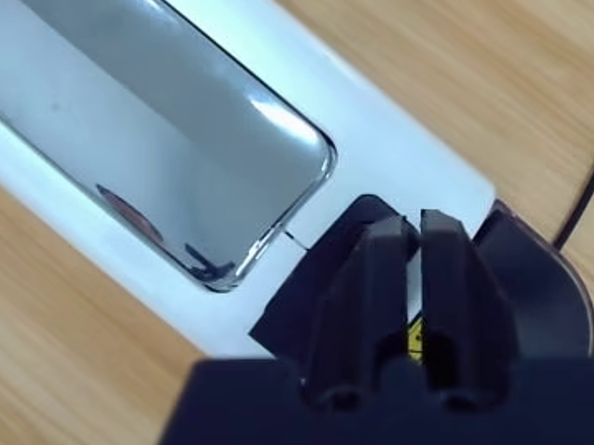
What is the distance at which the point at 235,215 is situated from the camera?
13.0 cm

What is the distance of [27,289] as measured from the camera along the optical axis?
38.0cm

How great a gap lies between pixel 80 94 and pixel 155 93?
0.063ft

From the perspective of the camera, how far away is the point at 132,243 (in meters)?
0.14

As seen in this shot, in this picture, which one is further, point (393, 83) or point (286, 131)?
point (393, 83)

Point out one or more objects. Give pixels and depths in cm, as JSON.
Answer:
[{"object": "long silver lid panel", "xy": [76, 73], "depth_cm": 13.9}]

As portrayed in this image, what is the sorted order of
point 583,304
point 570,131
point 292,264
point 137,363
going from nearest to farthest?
point 292,264, point 583,304, point 570,131, point 137,363

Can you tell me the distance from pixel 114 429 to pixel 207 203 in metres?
0.29

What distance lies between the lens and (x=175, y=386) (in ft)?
1.18

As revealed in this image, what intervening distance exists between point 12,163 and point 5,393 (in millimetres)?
296

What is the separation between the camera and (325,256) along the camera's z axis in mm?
124

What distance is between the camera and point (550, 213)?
1.029 feet

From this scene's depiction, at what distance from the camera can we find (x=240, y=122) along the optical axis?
13.1 centimetres

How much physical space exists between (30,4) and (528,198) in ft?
0.94

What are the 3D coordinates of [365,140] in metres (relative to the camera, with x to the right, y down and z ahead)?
(0.018, -0.022, 0.129)

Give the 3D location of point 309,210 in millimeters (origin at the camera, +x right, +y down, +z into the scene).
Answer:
(3, -3, 126)

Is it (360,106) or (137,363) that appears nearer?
(360,106)

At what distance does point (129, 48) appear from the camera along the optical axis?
137mm
